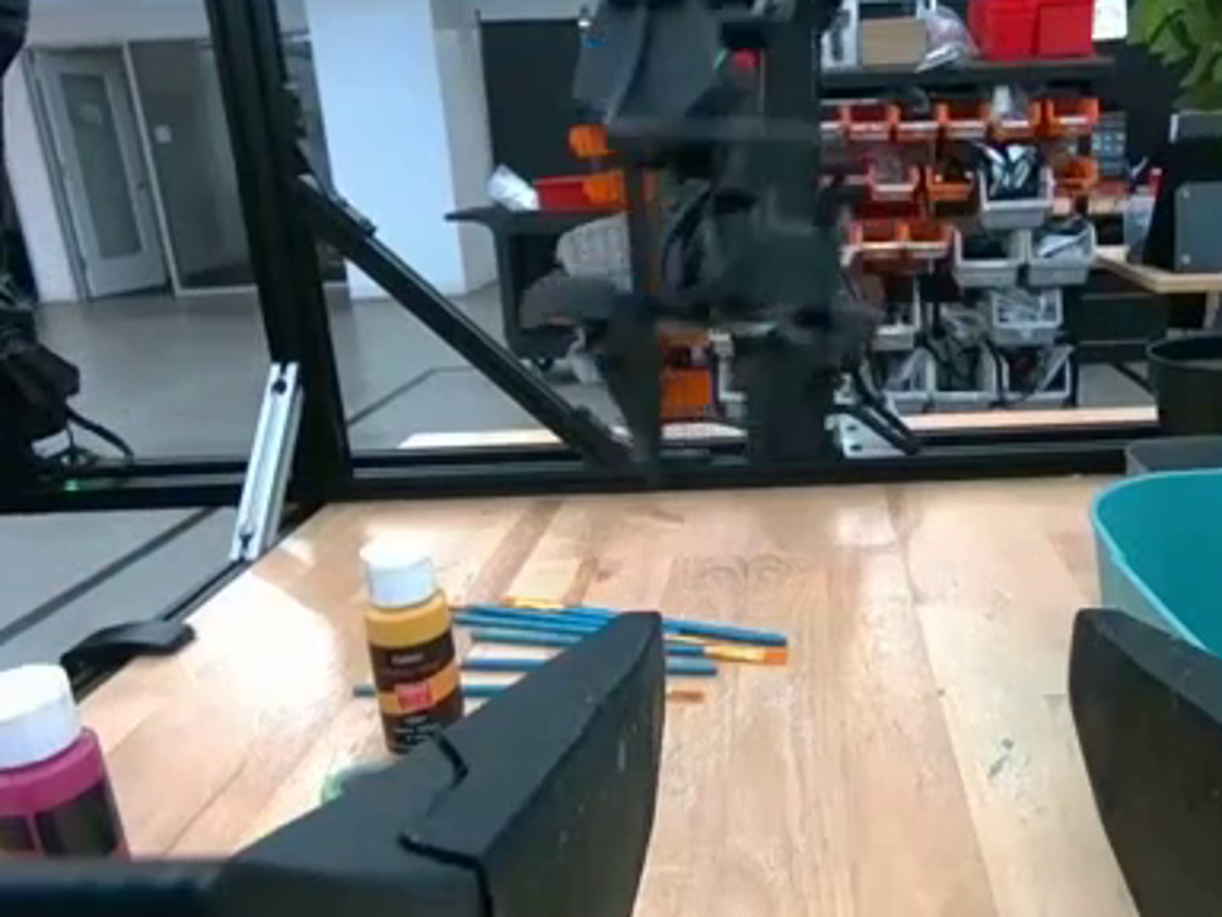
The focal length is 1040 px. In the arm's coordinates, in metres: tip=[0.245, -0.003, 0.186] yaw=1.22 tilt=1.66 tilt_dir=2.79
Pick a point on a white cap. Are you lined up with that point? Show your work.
White cap: pixel (20, 711)
Spot straight below the gripper: below the image
Error right in the image ~ -0.202 m
Error up in the image ~ 0.130 m
Image right, in the arm's axes = (cos(yaw), sin(yaw)) = (cos(1.22), sin(1.22)) = (0.344, 0.939)
Image up, in the arm's axes = (-sin(yaw), cos(yaw)) = (-0.939, 0.344)
Move = error right * image right + error up * image up = -0.202 * (0.344, 0.939) + 0.130 * (-0.939, 0.344) = (-0.192, -0.145) m
New position = tip + move = (0.245, -0.003) + (-0.192, -0.145) = (0.053, -0.148) m
Distance to move = sqrt((-0.192)**2 + (-0.145)**2) = 0.241 m
Lined up (within 0.02 m)? 0.241 >= 0.02, so no
